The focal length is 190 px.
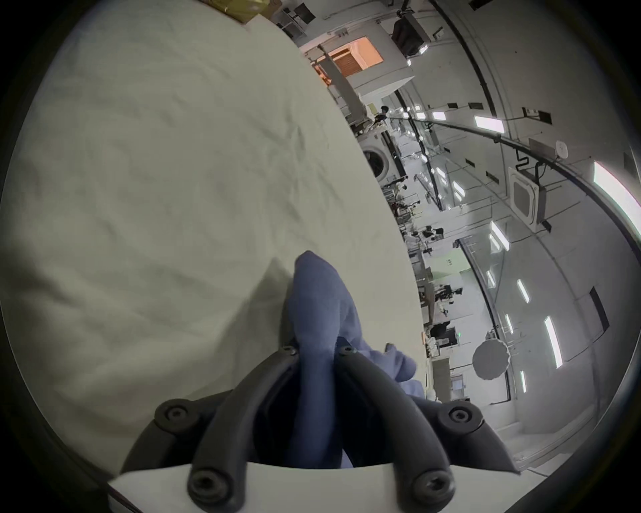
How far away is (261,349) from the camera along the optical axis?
94 millimetres

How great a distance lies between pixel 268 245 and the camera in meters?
0.122

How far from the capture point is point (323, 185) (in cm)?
23.3

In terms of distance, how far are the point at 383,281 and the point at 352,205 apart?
17.7 centimetres

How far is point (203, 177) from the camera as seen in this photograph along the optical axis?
3.43 inches

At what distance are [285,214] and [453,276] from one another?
6.117m

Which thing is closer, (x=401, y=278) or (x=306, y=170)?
(x=306, y=170)

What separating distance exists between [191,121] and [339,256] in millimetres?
194

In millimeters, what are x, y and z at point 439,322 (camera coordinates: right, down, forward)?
(3237, 1800, 4333)

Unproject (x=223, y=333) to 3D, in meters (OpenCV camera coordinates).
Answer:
(-0.047, 0.037, 0.078)

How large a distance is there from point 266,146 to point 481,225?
350.56 inches

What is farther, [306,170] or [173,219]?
[306,170]

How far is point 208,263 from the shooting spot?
0.081 metres

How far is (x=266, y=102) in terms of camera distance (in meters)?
0.159

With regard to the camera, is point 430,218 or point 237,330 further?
point 430,218

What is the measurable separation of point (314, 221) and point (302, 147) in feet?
0.333

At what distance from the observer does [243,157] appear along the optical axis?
11.8cm

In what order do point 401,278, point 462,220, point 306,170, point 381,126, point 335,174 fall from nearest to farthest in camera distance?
point 306,170
point 335,174
point 401,278
point 381,126
point 462,220

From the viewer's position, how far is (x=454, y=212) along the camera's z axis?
6272mm

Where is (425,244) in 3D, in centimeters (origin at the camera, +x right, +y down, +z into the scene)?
(303.5, -36.5, 495.8)

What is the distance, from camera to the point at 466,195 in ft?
20.939

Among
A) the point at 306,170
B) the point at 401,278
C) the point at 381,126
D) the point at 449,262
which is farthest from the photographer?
the point at 449,262

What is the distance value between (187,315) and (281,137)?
0.184 m
